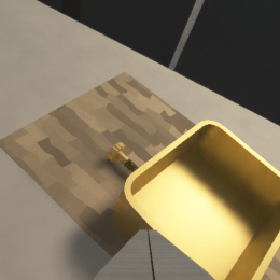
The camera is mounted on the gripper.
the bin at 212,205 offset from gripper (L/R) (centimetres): 9.8 right
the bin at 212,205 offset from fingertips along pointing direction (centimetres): 20.0
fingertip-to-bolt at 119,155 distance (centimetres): 20.6
